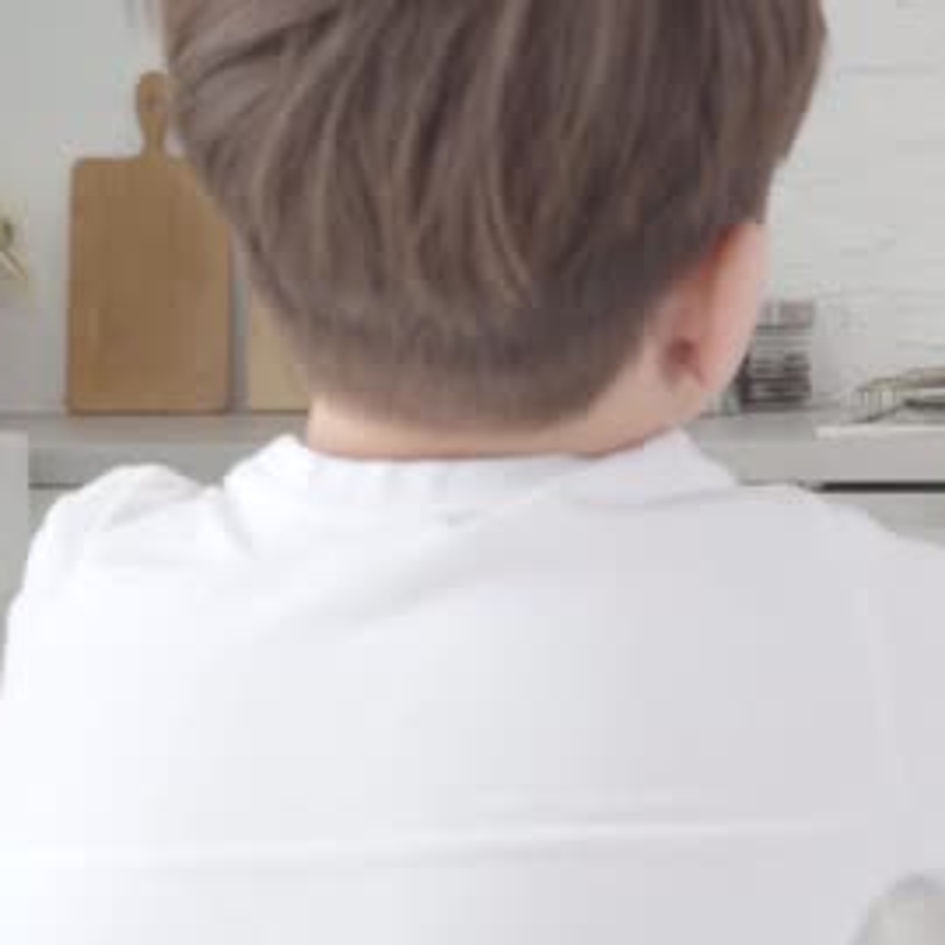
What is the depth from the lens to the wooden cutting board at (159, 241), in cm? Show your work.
Edge pixels: (149, 73), (149, 414)
Actual size across the line of sight: about 39.8 cm
Size in pixels = 414 - 73 = 341 px
Focal length: about 2980 px
Distance = focal length * actual size / size in pixels = 2980 * 39.8 / 341 = 347.8 cm
